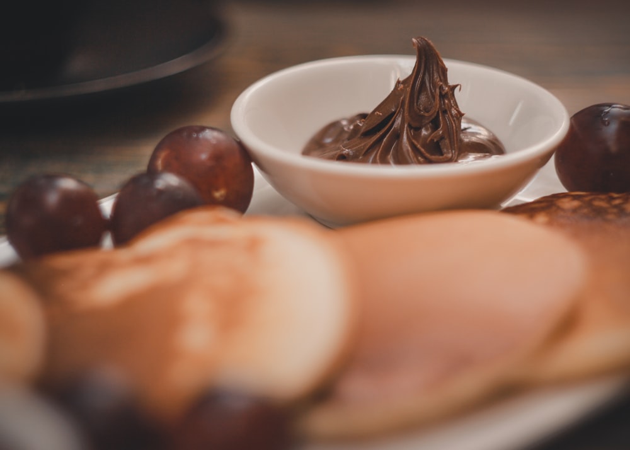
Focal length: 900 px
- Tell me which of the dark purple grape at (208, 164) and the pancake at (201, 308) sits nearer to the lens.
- The pancake.
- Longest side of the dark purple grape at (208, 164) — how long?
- Approx. 2.8 centimetres.
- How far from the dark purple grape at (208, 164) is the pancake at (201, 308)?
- Approx. 6.9 centimetres.
